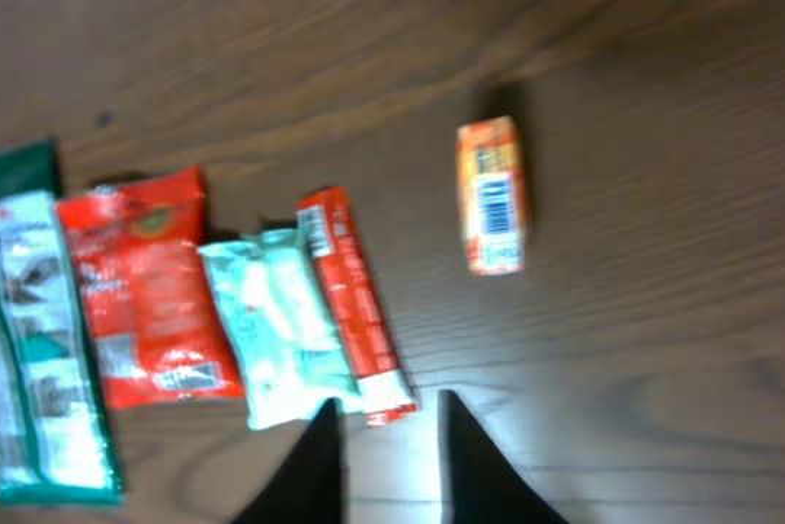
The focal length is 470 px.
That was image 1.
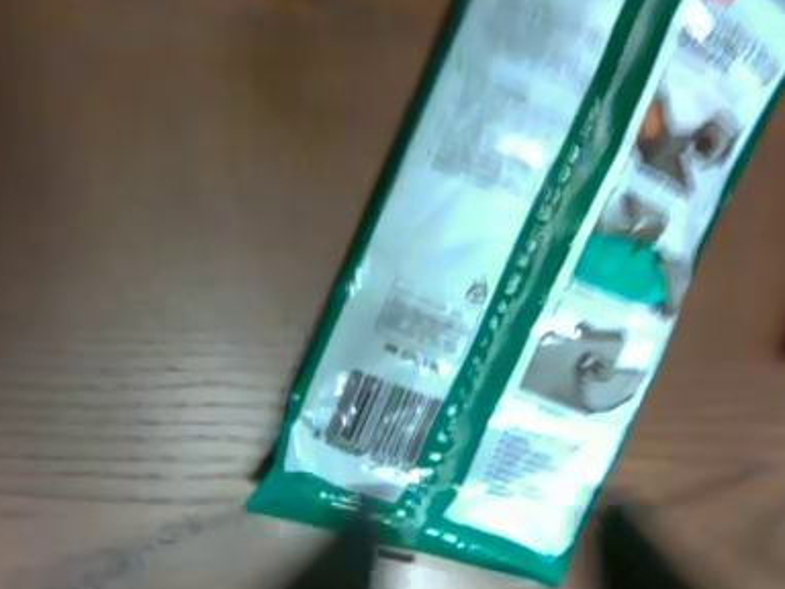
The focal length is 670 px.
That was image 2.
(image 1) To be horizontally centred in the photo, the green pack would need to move right.
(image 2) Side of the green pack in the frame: right.
